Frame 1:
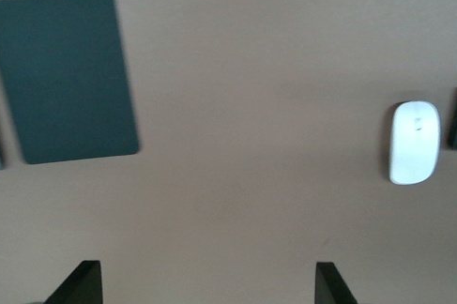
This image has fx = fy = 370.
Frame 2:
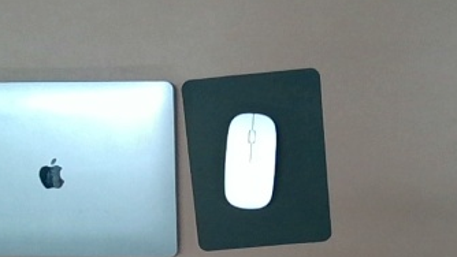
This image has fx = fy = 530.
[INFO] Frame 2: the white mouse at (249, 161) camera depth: 623 millimeters
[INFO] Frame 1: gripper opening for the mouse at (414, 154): 63 millimeters
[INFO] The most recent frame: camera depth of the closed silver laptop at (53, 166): 639 millimeters
